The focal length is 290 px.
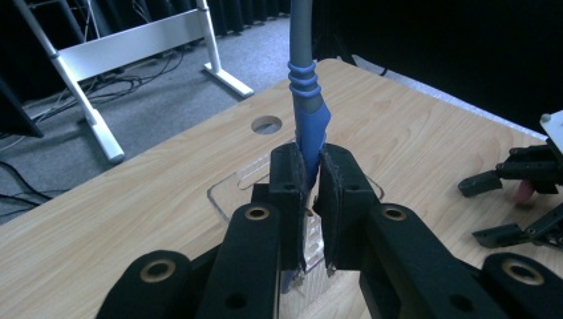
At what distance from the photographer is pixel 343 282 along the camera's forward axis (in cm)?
28.0

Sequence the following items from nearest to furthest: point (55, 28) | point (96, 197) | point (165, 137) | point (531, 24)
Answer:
point (96, 197), point (531, 24), point (165, 137), point (55, 28)

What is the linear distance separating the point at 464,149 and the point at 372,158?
0.427 feet

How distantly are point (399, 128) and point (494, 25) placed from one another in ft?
1.855

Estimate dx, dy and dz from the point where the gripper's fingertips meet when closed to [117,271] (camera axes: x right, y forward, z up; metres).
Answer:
(-0.182, 0.187, -0.110)

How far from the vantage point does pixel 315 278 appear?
224 mm

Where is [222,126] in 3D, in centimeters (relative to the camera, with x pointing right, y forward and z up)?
(-9.6, 46.7, 5.3)

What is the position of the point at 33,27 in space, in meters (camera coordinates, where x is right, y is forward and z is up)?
(-1.075, 1.243, 0.576)

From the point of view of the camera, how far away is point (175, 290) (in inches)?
2.08

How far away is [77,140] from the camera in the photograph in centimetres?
146.9

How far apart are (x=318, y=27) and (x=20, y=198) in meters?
1.521

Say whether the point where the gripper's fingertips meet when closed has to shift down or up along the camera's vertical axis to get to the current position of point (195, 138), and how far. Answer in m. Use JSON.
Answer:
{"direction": "up", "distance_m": 0.040}

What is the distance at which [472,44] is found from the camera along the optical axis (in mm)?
804

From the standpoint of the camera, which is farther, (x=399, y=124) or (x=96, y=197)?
(x=399, y=124)

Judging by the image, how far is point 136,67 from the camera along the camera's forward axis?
199.5cm

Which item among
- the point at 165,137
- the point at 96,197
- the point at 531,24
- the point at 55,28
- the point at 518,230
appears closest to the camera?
the point at 518,230

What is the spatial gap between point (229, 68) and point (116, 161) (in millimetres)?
927

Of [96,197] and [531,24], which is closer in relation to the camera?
[96,197]

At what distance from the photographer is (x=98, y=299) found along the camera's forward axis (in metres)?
0.281

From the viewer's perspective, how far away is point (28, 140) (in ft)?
4.892

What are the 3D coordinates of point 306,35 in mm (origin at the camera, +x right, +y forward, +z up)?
(7, 82, 36)

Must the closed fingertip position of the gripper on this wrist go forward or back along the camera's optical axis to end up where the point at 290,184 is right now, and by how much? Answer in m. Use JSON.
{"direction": "back", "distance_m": 0.032}

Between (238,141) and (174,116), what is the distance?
4.068 feet

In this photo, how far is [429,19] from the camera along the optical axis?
888 mm

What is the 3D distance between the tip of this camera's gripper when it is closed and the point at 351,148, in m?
0.314

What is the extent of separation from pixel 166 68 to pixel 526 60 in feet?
6.200

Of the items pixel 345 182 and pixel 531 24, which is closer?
pixel 345 182
